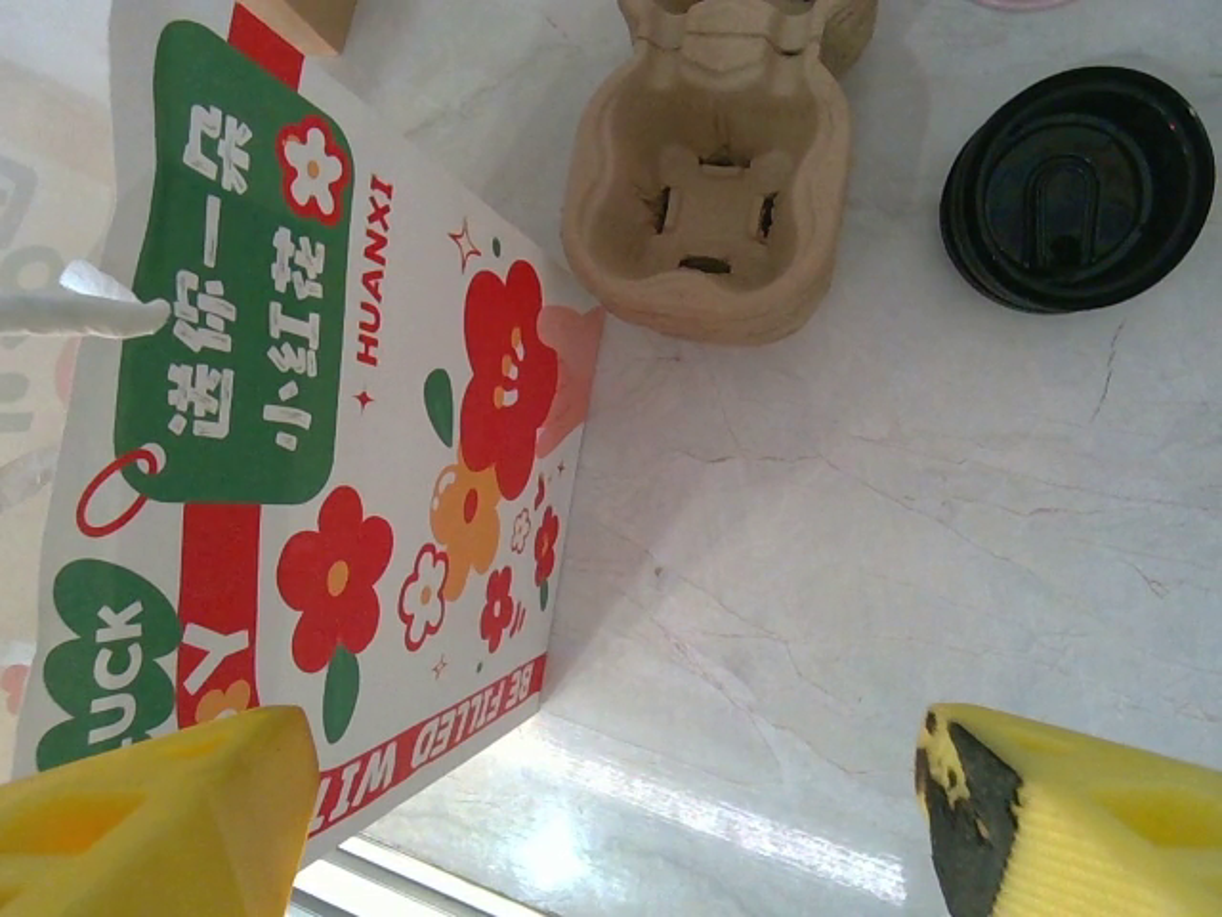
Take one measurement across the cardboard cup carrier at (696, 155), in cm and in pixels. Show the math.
True size ≈ 10.6 cm
Opposite edges: (578, 137), (847, 180)
Size in pixels = √((847 − 578)² + (180 − 137)²) = 272 px
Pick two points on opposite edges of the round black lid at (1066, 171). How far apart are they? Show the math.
True size ≈ 8.9 cm
Opposite edges: (1026, 90), (1129, 297)
Size in pixels = √((1129 − 1026)² + (297 − 90)²) = 231 px
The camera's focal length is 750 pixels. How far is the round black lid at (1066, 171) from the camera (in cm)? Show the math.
Depth = focal length × true size / size in pixels = 750 × 8.9 / 231 = 28.9 cm
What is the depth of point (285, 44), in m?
0.168
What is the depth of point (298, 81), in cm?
17.3
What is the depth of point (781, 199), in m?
0.302
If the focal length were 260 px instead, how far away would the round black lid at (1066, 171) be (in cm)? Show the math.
Depth = focal length × true size / size in pixels = 260 × 8.9 / 231 = 10.0 cm
